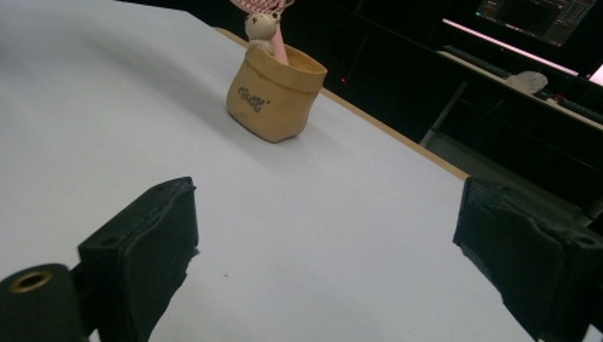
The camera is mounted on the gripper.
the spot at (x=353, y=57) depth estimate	1.842m.
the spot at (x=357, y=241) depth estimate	0.230m.
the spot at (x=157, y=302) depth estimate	0.068m.
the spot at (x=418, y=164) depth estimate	0.398m.
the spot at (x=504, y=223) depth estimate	0.076m.
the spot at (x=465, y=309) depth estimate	0.212m.
